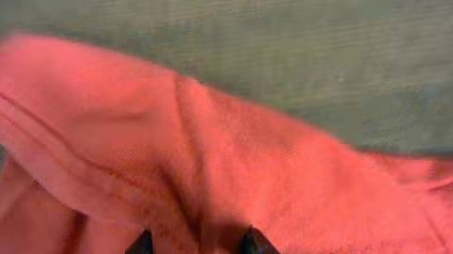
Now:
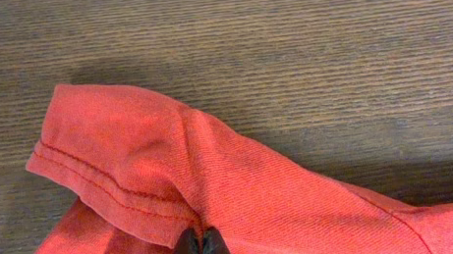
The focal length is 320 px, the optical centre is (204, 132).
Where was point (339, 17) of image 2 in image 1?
out of view
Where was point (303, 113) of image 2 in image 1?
[303, 88]
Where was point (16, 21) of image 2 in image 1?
out of view
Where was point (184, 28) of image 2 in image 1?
out of view
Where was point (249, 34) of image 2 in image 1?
out of view
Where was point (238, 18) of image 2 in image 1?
out of view
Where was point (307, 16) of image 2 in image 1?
out of view
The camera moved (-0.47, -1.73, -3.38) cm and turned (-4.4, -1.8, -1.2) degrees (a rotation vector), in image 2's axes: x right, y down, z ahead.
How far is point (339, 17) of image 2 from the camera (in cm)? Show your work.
In image 1: out of view, so can't triangulate
Depth by eye: about 16.4 cm
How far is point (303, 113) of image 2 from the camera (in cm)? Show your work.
In image 1: (303, 88)
Lens distortion: small
With the camera's turn undone = (303, 88) rotated by (4.4, 1.8, 1.2) degrees = (317, 64)
Parallax in y = 64 - 113 = -49 px
Pixels from centre = 64 - 132 = -68 px
Depth = (focal length * move down - pixels from centre * move ahead) / parallax = (320 * (-1.73) - (-68) * (-3.38)) / (-49) = (-553.6 - 229.84) / (-49) = -783.44 / (-49) = 16.0 cm
